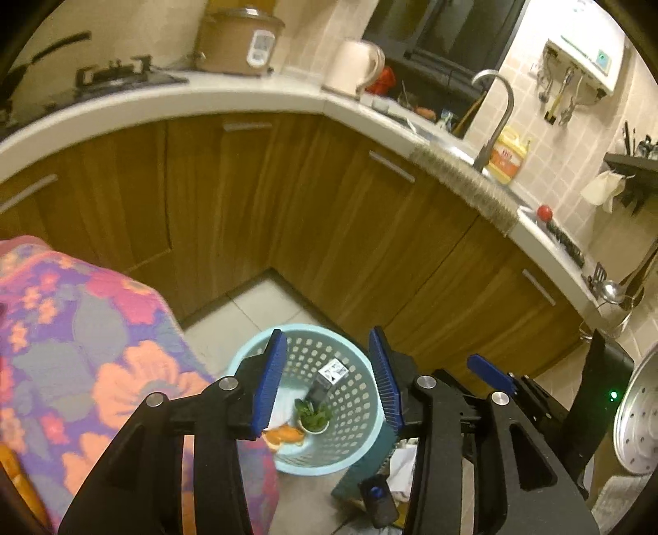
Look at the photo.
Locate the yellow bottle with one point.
508,157
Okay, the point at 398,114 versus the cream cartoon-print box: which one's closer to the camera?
cream cartoon-print box not visible
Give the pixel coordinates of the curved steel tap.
508,108
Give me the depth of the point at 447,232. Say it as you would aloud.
twenty-three inches
